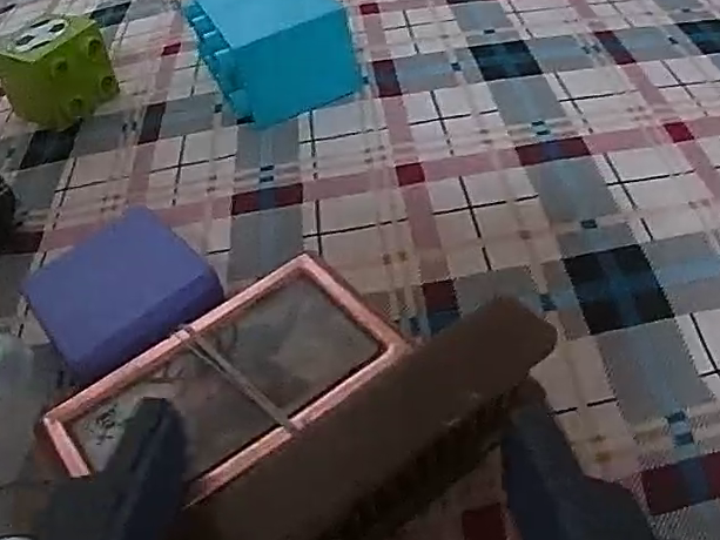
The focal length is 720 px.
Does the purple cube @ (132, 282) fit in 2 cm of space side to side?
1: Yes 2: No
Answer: 2: No
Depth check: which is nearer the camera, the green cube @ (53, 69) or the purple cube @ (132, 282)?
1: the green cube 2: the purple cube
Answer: 2: the purple cube
